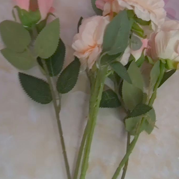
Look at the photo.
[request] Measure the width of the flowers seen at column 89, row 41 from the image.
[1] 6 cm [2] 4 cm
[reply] [2]
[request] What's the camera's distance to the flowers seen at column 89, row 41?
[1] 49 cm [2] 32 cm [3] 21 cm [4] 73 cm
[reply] [3]
